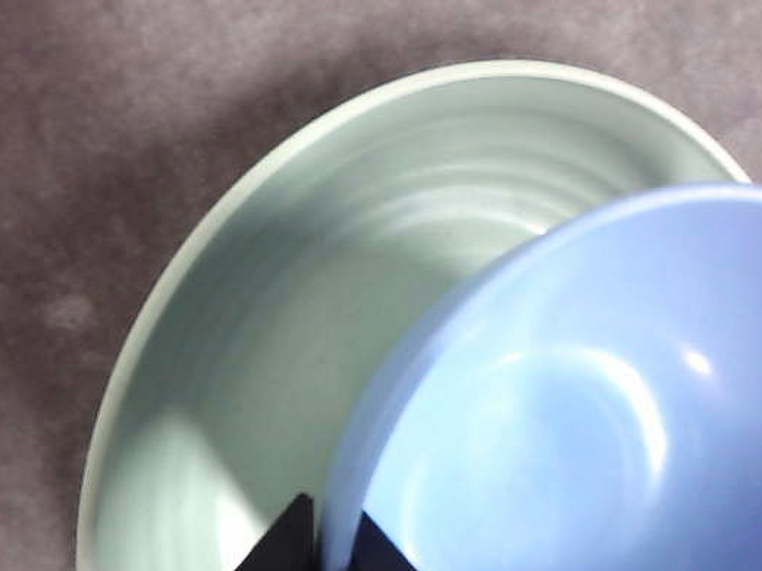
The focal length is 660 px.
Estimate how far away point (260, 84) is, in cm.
15.0
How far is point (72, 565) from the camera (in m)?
0.147
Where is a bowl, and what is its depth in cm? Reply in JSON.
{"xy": [282, 301], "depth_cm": 15.2}
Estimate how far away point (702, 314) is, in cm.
14.9
